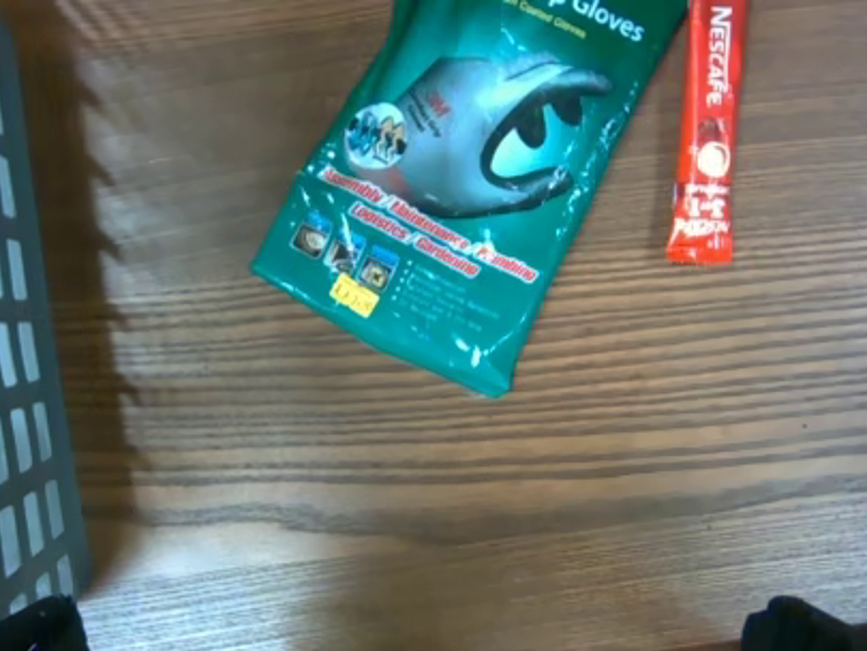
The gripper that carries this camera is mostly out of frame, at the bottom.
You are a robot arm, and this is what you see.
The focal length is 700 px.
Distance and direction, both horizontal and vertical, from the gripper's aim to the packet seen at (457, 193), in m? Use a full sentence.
To face the packet seen at (457, 193) head-on, the hand should translate 0.015 m right and 0.009 m up.
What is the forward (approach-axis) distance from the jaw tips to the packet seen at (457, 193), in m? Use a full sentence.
The along-axis distance from the fingertips to the packet seen at (457, 193) works out to 0.271 m.
